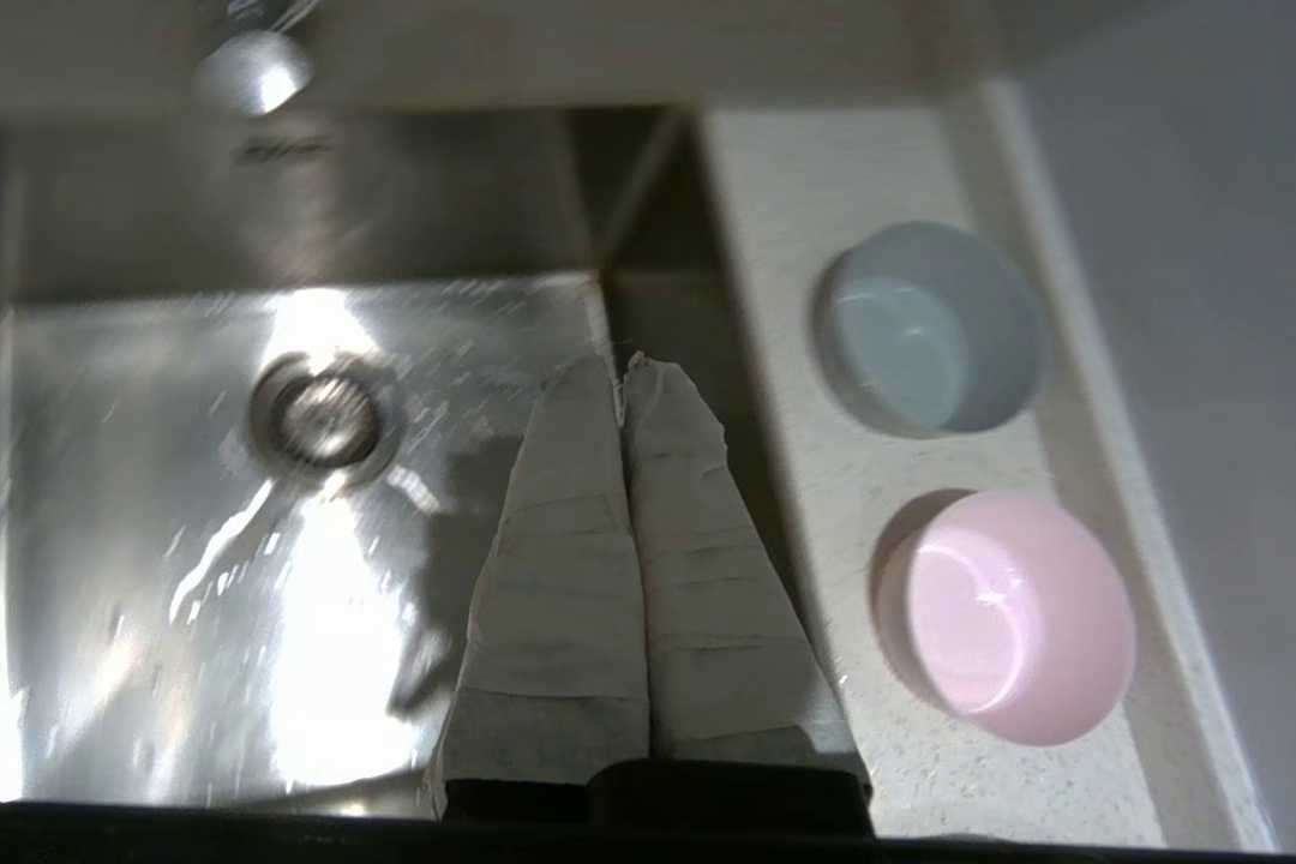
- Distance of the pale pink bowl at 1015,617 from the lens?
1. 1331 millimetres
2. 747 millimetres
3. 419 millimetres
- 3. 419 millimetres
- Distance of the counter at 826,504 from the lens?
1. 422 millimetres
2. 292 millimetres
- 1. 422 millimetres
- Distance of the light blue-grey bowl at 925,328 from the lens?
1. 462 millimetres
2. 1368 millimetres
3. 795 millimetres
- 1. 462 millimetres
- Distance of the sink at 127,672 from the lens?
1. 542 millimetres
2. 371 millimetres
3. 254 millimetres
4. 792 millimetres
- 1. 542 millimetres
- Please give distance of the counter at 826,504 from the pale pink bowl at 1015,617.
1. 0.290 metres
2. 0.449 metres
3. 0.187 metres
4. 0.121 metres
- 4. 0.121 metres
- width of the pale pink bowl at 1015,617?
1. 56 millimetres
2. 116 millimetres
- 2. 116 millimetres
